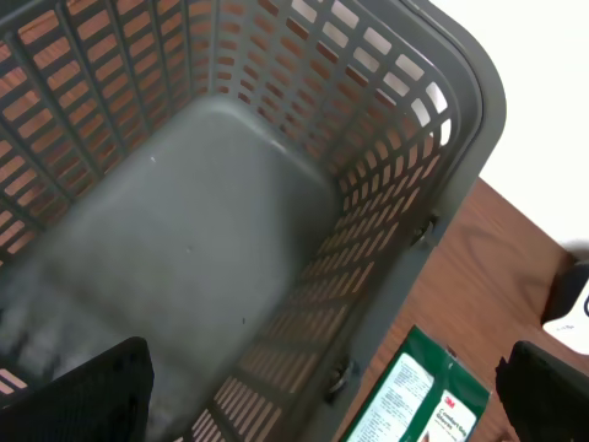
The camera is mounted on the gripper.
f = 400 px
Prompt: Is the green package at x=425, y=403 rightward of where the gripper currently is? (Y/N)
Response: Y

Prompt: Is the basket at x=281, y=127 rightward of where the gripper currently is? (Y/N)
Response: N

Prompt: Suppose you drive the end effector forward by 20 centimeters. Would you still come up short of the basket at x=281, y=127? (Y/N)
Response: Y

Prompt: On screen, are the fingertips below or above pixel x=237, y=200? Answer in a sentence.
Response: The fingertips appear below pixel x=237, y=200 in the picture.

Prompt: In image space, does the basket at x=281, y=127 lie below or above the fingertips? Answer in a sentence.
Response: In the picture, the basket at x=281, y=127 is above the fingertips.

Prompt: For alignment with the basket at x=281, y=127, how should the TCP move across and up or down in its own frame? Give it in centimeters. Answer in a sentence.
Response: Aligning the claw with the basket at x=281, y=127 in the gripper's own frame takes 6 centimeters left and 4 centimeters down.

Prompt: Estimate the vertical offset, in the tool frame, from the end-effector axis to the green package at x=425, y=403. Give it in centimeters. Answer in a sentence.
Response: For the arm to point straight at the green package at x=425, y=403, its up/down shift in the gripper's own frame is 34 centimeters down.

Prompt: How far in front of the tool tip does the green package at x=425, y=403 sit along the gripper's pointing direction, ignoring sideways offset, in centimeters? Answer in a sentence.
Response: The fingertips would draw even with the green package at x=425, y=403 after a forward move of 27 centimeters.

